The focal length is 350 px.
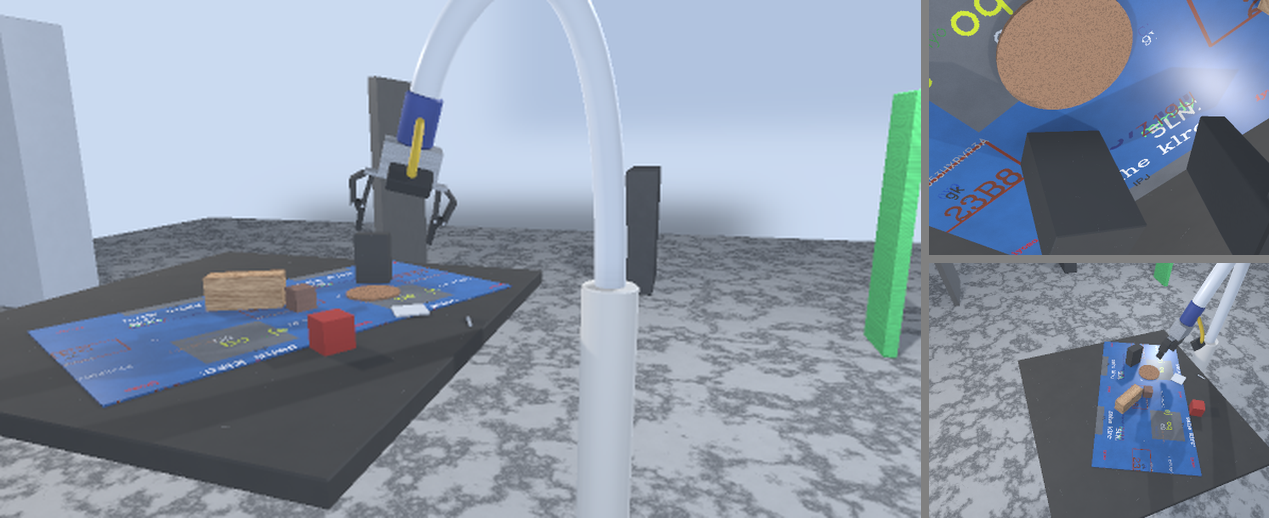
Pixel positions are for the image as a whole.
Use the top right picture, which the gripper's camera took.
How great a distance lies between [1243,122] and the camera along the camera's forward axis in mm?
353

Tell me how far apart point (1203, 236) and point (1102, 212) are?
34.5cm

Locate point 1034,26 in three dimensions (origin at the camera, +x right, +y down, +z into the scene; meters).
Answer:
(-0.038, -0.060, 0.199)

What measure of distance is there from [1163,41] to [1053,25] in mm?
84

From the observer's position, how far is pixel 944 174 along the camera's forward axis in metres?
0.263

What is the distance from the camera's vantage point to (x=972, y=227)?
32.4cm

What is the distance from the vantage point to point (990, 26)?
7.60 inches

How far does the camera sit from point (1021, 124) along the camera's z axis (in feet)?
0.838

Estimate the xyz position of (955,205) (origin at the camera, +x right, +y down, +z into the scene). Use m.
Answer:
(-0.125, 0.068, 0.293)

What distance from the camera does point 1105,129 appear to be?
292 millimetres

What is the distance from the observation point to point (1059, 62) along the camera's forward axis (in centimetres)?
22.4

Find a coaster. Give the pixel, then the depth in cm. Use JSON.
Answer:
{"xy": [1063, 46], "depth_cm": 21.7}

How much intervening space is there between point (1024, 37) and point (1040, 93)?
0.149ft

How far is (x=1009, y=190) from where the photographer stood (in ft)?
0.999

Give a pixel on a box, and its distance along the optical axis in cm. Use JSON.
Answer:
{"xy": [1078, 198], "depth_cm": 23.0}
